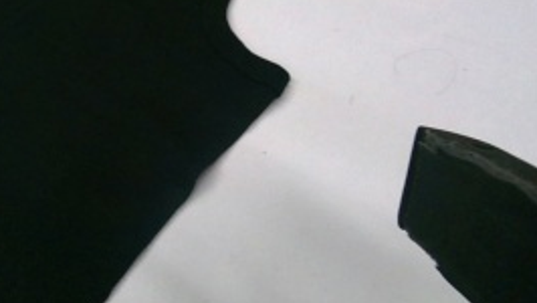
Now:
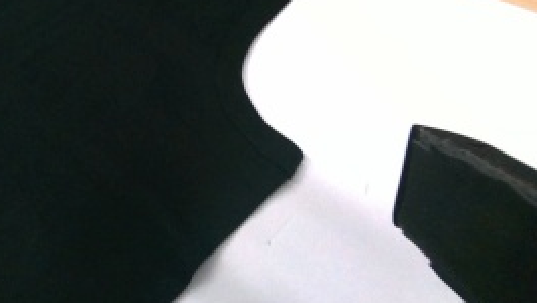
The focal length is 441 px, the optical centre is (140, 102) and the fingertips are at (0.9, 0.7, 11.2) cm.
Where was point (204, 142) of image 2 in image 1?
[197, 73]
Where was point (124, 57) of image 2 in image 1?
[113, 11]
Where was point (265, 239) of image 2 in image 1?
[261, 149]
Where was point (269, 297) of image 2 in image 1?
[270, 196]
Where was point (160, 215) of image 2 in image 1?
[160, 136]
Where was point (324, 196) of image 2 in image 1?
[312, 108]
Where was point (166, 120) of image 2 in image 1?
[158, 59]
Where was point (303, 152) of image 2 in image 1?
[290, 75]
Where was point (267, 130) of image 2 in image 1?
[255, 59]
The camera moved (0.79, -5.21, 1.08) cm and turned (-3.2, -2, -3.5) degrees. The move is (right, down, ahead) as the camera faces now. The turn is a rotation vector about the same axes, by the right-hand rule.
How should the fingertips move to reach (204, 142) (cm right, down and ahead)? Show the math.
Same point in image 1: (197, 73)
Lens distortion: small
Corrected for the turn = (197, 73) rotated by (3.2, 2, 3.5) degrees = (215, 52)
Parallax in y = 52 − 142 = -90 px
Pixels from centre = 52 − 102 = -50 px
Depth = (focal length × move down − pixels from centre × move ahead) / parallax = (441 × (-5.21) − (-50) × 1.08) / (-90) = (-2297.61 − (-54)) / (-90) = -2243.61 / (-90) = 24.9 cm
Right of the camera = (x − centre x) × depth / focal length = (204 − 140) × 24.9 / 441 = 3.6 cm
Down from the camera = (y − centre y) × depth / focal length = (142 − 102) × 24.9 / 441 = 2.3 cm
From the fingertips = (right, down, depth) − fingertips = (3.6, 2.3, 24.9) − (0.9, 0.7, 11.2) = (2.7, 1.6, 13.7) cm
Would closing now pinch that exact spot? no
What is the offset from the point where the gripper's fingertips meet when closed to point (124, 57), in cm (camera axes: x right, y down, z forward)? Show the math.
Same point in image 1: (113, 11)
Lens distortion: small
Corrected for the turn = (113, 11) rotated by (3.2, 2, 3.5) degrees = (135, -16)
Parallax in y = -16 − 57 = -73 px
Pixels from centre = -16 − 102 = -118 px
Depth = (focal length × move down − pixels from centre × move ahead) / parallax = (441 × (-5.21) − (-118) × 1.08) / (-73) = (-2297.61 − (-127.44)) / (-73) = -2170.17 / (-73) = 29.7 cm
Right of the camera = (x − centre x) × depth / focal length = (124 − 140) × 29.7 / 441 = -1.1 cm
Down from the camera = (y − centre y) × depth / focal length = (57 − 102) × 29.7 / 441 = -3.0 cm
From the fingertips = (right, down, depth) − fingertips = (-1.1, -3.0, 29.7) − (0.9, 0.7, 11.2) = (-2.0, -3.7, 18.5) cm
Would closing now pinch that exact spot? no
